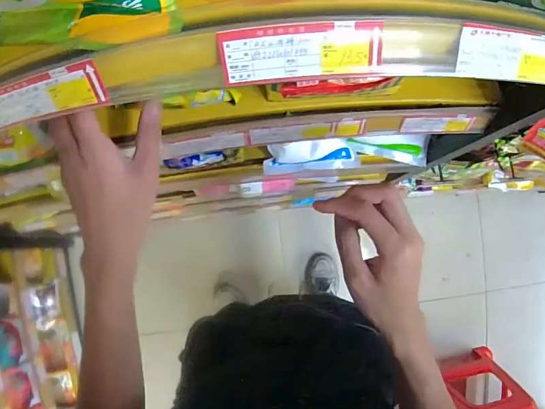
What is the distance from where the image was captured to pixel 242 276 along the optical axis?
143.4 centimetres

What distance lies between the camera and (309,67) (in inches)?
9.56

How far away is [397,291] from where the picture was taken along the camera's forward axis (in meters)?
0.345

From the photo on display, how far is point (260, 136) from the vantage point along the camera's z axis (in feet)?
1.427

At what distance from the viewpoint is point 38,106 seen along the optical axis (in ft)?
0.787

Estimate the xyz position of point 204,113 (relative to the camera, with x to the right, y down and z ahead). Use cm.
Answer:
(-6.4, -8.8, 39.1)

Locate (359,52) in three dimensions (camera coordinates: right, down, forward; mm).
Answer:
(53, -93, 237)

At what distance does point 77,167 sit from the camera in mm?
307

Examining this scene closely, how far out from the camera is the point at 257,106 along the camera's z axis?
1.349ft

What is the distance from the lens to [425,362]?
0.372m

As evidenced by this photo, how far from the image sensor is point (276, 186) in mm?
815

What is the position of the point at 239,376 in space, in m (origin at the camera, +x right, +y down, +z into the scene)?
(-0.037, 0.194, 0.444)
